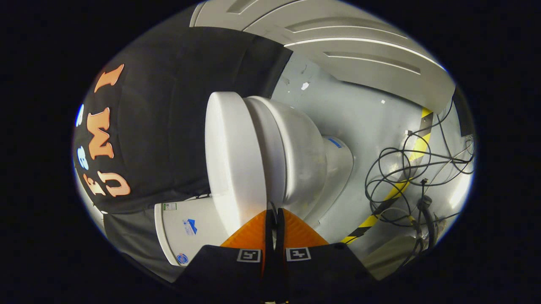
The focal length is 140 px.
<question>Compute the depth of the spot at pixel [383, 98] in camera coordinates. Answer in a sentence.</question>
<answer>It's about 242mm away.</answer>
